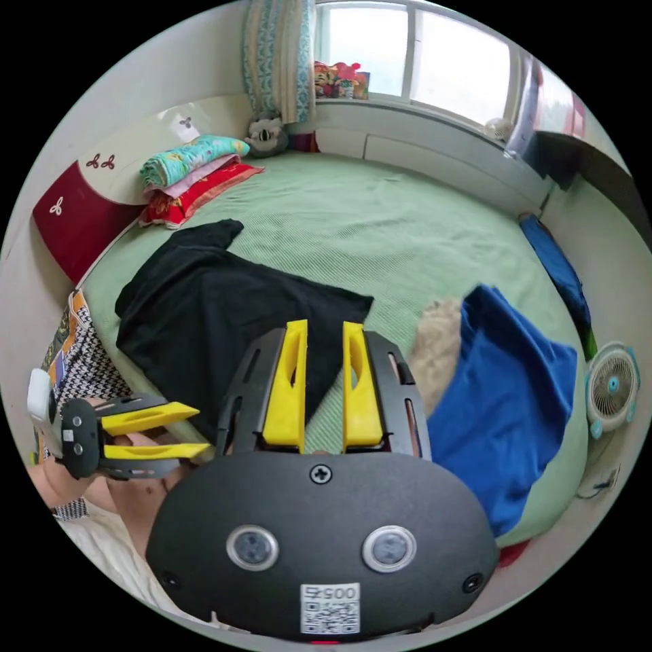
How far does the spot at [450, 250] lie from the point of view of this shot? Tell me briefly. Looks like 50.7cm.
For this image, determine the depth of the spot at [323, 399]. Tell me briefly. The spot at [323, 399] sits about 30.1cm away.
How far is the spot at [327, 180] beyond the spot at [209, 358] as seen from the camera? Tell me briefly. That's about 44.2cm.
